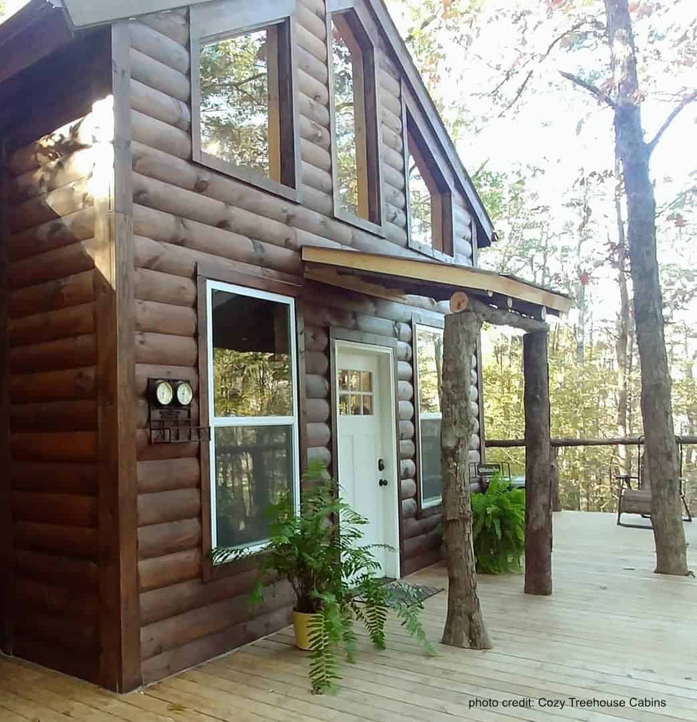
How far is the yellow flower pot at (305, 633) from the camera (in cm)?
381.2
